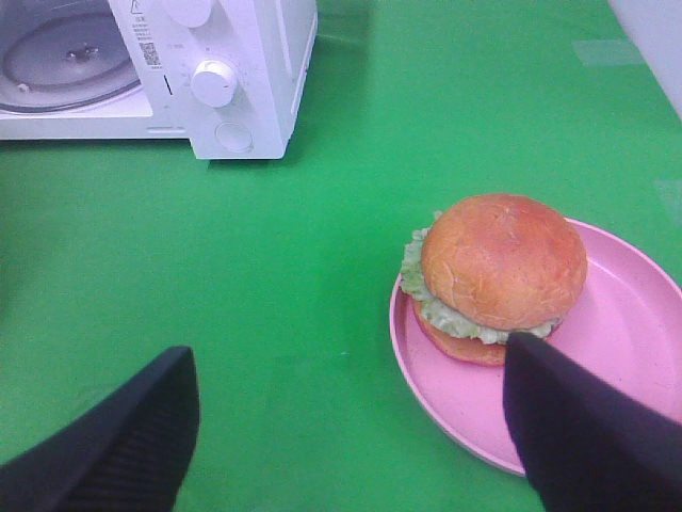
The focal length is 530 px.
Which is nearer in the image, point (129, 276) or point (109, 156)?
point (129, 276)

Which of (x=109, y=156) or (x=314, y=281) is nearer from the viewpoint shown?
(x=314, y=281)

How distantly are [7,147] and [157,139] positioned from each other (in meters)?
0.170

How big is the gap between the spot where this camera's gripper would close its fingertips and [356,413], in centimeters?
26.7

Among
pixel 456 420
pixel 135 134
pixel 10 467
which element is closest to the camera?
pixel 10 467

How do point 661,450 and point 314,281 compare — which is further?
point 314,281

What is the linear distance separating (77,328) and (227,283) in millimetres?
123

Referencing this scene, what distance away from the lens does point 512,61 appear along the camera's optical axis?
0.649 metres

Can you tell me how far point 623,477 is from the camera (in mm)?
79

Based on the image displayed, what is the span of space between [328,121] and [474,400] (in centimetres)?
34.8

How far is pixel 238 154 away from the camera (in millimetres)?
532

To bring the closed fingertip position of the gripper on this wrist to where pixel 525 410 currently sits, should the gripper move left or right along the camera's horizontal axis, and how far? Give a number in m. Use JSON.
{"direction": "right", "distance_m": 0.038}

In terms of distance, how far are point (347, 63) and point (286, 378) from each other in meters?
0.427

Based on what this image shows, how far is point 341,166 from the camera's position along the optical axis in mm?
543

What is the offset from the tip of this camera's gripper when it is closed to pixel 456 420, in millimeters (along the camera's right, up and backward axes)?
(77, -92, -238)

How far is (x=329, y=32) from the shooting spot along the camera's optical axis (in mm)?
722

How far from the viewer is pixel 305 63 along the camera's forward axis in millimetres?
620

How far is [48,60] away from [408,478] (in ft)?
1.888

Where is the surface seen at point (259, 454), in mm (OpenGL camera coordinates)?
(-54, -145, -357)

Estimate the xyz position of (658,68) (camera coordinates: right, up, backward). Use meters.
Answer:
(0.360, 0.191, -0.611)

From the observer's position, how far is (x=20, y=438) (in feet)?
1.228

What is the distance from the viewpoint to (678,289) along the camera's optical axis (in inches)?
15.02

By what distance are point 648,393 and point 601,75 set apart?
0.401 metres

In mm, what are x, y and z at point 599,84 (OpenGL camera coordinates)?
(292, 172, -609)

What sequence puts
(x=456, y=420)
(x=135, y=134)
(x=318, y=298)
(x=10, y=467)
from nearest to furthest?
(x=10, y=467) → (x=456, y=420) → (x=318, y=298) → (x=135, y=134)

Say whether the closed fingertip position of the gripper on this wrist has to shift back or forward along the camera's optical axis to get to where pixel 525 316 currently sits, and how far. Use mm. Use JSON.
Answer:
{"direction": "forward", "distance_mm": 209}

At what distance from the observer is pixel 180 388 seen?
0.361 feet
